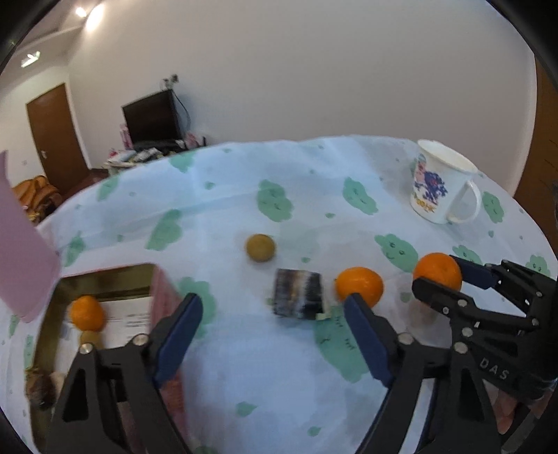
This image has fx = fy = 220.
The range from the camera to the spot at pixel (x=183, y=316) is 8 cm.
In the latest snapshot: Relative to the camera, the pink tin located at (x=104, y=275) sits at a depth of 15 cm.
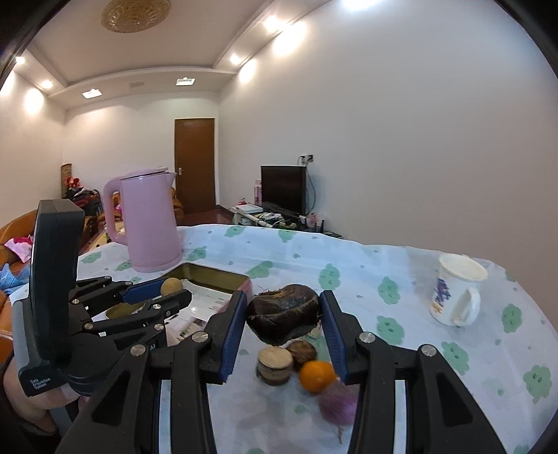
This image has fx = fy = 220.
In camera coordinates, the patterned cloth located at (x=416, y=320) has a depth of 28 cm.
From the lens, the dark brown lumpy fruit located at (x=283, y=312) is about 10 cm away.
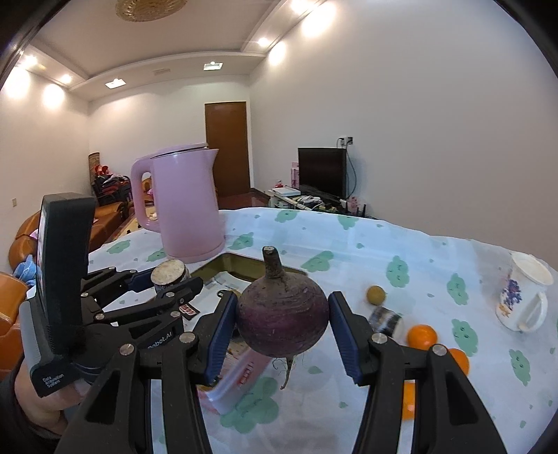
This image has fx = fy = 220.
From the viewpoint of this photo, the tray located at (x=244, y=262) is 33 cm away.
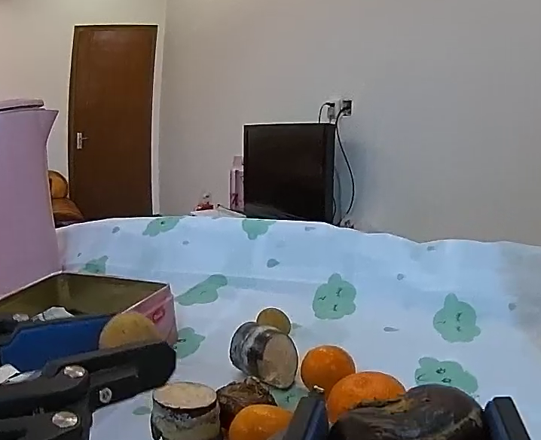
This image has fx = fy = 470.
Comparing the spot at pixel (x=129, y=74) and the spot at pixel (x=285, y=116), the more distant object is the spot at pixel (x=129, y=74).
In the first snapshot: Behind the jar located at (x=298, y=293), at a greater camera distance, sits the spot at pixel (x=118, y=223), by 11 cm.
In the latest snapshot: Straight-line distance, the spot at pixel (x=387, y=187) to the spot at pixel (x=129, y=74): 342 cm.
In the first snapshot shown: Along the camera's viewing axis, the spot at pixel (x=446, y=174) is 19 cm out.
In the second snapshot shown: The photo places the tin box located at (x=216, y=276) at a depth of 36 cm.
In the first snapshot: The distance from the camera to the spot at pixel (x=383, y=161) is 30 cm.
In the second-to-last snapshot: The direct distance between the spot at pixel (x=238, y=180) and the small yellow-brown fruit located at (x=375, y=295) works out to 434 cm.
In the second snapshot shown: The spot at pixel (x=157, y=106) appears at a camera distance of 312 cm.
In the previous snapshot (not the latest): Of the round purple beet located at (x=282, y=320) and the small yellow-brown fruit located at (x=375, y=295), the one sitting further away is the small yellow-brown fruit.
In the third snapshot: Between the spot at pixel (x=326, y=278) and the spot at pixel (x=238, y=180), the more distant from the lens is the spot at pixel (x=238, y=180).
